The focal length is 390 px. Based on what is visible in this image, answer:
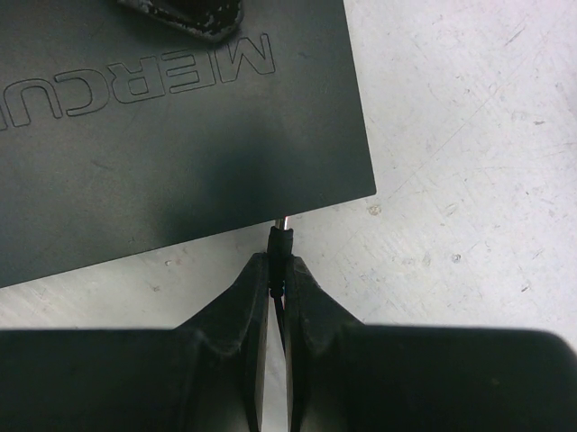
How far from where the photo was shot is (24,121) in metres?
0.110

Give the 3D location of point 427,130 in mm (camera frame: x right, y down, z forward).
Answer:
(54, -33, 152)

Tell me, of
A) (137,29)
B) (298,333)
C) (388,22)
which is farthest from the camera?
(388,22)

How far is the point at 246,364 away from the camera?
0.072m

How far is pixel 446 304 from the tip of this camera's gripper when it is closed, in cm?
7.8

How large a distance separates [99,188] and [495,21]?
155mm

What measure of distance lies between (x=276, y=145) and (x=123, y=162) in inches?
1.83

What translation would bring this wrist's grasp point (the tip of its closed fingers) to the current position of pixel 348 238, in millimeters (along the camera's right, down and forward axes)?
(28, -9, 6)

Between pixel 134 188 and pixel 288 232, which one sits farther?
pixel 288 232

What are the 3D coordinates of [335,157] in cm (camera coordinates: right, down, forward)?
(1.5, -1.9, 12.7)

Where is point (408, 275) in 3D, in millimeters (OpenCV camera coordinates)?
(50, 25, 163)

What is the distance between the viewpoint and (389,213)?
15.6 cm

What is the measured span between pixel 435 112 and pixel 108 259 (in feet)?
0.423

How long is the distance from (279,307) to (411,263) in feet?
0.191

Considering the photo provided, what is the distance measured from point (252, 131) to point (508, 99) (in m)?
0.107

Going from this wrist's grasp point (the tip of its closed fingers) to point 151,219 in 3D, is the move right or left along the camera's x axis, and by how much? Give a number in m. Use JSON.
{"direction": "left", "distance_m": 0.038}

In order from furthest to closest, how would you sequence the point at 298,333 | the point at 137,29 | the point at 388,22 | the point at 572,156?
1. the point at 572,156
2. the point at 388,22
3. the point at 137,29
4. the point at 298,333

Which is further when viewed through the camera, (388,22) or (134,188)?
(388,22)

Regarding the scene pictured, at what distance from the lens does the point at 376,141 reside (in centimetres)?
15.0

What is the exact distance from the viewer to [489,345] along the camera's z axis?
1.30 inches

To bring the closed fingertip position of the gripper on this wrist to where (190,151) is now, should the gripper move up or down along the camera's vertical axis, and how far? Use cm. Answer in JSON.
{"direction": "up", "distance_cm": 3.8}

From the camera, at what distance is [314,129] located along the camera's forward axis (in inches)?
4.89

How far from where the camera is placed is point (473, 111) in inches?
6.06

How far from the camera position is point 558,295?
0.177 m

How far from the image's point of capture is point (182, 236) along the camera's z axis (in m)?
0.124

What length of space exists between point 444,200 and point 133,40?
0.126 meters

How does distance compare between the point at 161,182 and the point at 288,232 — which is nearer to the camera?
the point at 161,182
